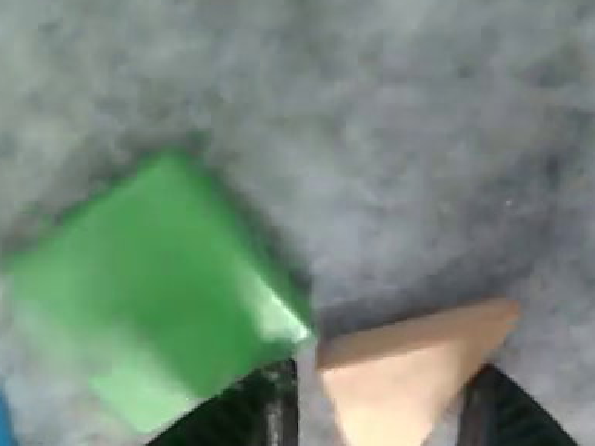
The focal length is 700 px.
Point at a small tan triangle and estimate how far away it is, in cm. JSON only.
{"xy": [398, 382], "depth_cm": 11.3}
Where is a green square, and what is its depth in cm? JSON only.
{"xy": [157, 289], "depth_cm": 10.3}
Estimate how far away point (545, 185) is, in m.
0.105
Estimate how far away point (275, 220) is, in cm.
10.8
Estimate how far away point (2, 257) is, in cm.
10.9
